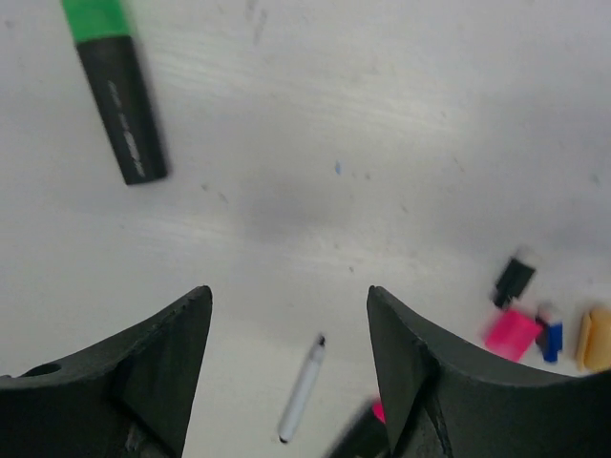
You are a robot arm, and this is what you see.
(1) How far back from the lens is the black barrel at 129,114? Round it.
Solution: 0.19 m
(2) Of the point at 346,155 and the point at 570,365, which is a longer way from the camera?
Solution: The point at 570,365
(3) Compute the depth of the point at 302,82 in camera coordinates. Round it.
Solution: 0.20 m
(4) What's the spatial distance between the point at 142,34 and the point at 154,356? Round it.
Solution: 0.17 m
(5) How far away does the point at 503,429 sit from the point where this was shot? Round it.
Solution: 0.05 m
